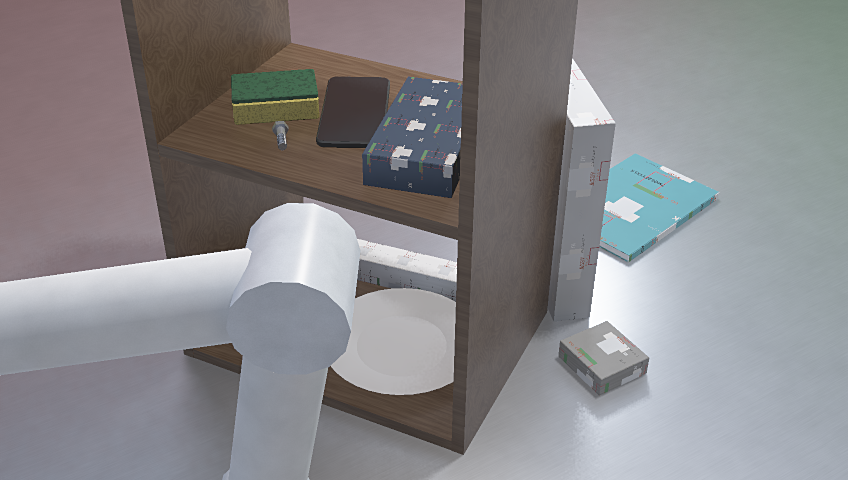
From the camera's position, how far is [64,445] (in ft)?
3.925

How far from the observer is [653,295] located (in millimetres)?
1422

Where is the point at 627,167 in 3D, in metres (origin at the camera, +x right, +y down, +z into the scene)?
(0.328, -0.117, 1.663)

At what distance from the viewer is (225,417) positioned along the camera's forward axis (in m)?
1.233

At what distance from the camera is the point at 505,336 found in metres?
1.221

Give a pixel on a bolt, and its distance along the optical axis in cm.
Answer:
(280, 133), 112.3 cm

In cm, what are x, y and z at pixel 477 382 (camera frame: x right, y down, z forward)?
(6.0, 16.0, 116.0)

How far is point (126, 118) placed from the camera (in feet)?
5.928

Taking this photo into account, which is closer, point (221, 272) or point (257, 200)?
point (221, 272)

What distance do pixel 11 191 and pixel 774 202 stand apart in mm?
1193

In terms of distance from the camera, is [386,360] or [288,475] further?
[386,360]

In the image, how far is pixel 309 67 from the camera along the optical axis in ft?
4.187

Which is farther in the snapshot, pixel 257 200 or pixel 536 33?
pixel 257 200

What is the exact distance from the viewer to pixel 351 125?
114.6cm

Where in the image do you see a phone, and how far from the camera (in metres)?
(352, 111), 1.171 metres

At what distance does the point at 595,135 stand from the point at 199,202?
0.477 metres

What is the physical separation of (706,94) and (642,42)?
230 mm

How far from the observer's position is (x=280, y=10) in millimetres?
1288

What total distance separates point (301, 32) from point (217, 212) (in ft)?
2.955
